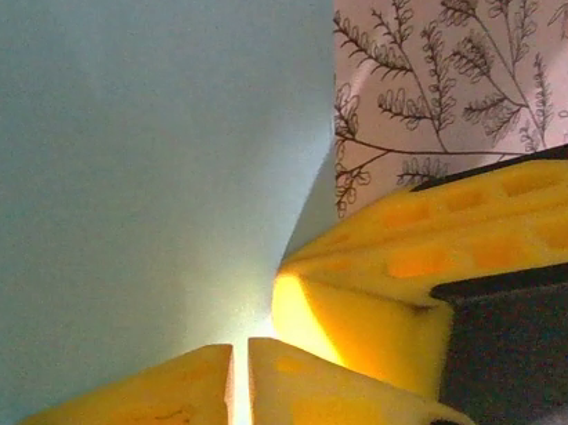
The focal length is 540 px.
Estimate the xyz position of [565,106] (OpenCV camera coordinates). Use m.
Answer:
(0.083, -0.032, 0.165)

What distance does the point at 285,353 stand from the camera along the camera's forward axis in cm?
8.6

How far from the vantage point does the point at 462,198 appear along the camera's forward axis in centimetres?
11.2

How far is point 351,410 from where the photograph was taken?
0.241ft

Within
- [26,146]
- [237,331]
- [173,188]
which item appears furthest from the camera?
[237,331]

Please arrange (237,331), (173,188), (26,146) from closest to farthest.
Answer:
1. (26,146)
2. (173,188)
3. (237,331)

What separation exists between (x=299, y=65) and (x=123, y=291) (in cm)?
5.0

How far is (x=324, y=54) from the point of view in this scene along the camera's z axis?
100 millimetres

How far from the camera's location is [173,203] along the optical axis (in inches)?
3.51

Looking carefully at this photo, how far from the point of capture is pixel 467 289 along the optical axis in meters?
0.081

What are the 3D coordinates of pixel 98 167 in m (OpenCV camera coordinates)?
(-0.027, -0.006, 0.076)

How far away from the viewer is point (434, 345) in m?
0.081

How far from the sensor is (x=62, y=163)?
0.234 ft

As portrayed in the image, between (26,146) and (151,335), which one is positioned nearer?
(26,146)

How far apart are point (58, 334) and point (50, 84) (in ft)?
0.121

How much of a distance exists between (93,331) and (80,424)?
0.021 m

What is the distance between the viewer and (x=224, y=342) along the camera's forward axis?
10.8cm

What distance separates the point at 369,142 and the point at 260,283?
3.7 cm

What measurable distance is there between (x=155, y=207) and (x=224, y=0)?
0.035 metres

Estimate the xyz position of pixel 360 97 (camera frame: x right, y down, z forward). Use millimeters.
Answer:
(15, -23, 109)

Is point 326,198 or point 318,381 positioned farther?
point 326,198

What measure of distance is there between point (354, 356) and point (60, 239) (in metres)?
0.051
